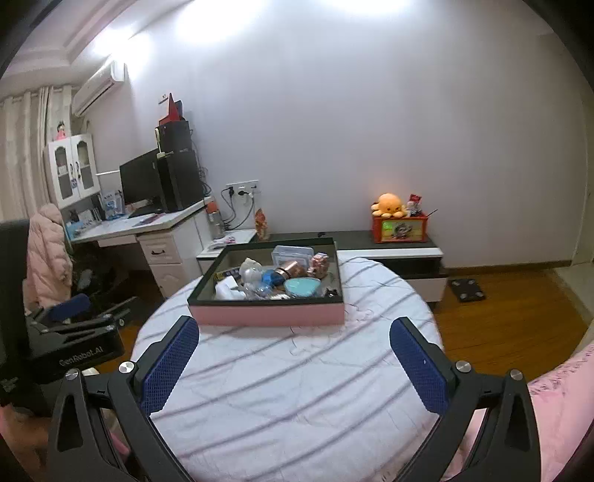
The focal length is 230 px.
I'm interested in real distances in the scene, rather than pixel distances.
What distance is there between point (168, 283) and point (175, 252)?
0.875 feet

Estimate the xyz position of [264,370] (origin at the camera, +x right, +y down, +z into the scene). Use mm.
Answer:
(-40, 169, 301)

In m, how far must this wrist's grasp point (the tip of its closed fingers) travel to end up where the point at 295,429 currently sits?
0.188

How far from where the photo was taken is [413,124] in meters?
1.111

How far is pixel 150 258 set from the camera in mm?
1238

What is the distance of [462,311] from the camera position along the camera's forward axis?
1.158 m

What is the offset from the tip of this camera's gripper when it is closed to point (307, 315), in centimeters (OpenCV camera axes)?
(2.3, 6.4, 23.5)

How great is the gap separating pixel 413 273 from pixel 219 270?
3.497ft

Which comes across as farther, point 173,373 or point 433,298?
point 433,298

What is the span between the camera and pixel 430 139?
44.39 inches

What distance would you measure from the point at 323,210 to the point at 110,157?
208.1 cm

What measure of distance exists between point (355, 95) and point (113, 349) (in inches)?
59.74

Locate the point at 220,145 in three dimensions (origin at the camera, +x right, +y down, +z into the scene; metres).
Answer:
(-0.493, -0.744, 1.385)

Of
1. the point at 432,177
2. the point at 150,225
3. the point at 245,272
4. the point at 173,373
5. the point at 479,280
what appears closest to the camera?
the point at 173,373

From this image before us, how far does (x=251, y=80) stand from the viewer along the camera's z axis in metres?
1.149

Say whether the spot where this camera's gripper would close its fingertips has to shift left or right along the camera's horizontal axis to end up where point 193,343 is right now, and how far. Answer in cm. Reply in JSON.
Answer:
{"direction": "left", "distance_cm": 5.1}

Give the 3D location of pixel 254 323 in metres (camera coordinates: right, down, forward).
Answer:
(-0.067, 0.120, 0.381)

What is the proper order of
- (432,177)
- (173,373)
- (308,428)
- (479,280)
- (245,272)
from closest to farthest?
(173,373)
(308,428)
(245,272)
(432,177)
(479,280)

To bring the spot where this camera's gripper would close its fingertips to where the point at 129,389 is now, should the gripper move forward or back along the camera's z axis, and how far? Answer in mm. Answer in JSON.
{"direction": "back", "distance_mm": 77}

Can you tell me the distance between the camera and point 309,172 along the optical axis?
4.554 ft

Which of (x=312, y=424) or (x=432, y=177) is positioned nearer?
(x=312, y=424)

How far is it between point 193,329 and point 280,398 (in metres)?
0.215

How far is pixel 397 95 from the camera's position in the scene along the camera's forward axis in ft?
3.434

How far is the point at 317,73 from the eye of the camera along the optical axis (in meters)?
1.074

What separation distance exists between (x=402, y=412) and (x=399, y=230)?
3.886 feet

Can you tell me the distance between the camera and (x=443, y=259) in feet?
4.799
